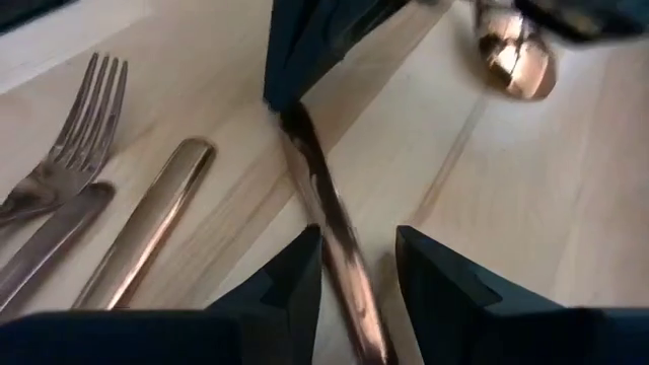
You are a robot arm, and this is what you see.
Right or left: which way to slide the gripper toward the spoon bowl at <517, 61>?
The spoon bowl at <517, 61> lies to the gripper's right.

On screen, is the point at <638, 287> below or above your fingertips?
The point at <638, 287> appears below the fingertips in the frame.

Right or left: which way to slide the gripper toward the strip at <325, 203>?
The strip at <325, 203> lies to the gripper's left.

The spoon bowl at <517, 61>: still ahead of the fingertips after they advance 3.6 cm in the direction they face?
yes

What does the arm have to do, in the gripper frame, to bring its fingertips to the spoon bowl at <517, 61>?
Measured from the fingertips in gripper coordinates, the spoon bowl at <517, 61> lies 81 mm right, 56 mm up and 72 mm forward.

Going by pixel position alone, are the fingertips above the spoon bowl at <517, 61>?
No.

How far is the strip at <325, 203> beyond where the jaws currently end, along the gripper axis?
The approach-axis offset between the TCP and the strip at <325, 203> is 13 mm.

